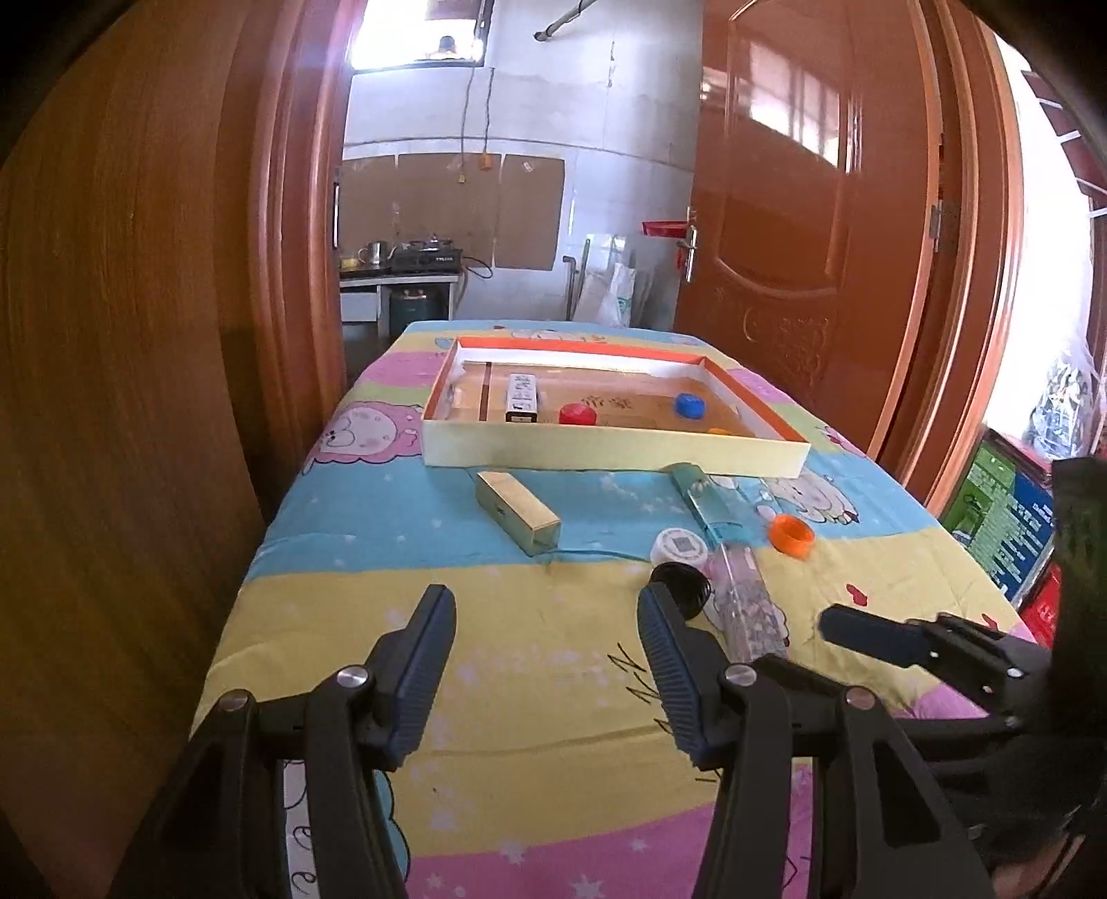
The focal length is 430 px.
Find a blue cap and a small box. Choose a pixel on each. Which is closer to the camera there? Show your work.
Blue cap: at (690, 407), depth ~ 37.9 cm
Small box: at (517, 510), depth ~ 21.8 cm
Compare the depths: 21.8 < 37.9
Closer to the camera: small box
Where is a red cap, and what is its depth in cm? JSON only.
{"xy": [582, 413], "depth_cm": 33.7}
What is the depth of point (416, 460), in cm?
28.1
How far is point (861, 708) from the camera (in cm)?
5.8
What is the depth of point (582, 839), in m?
0.099
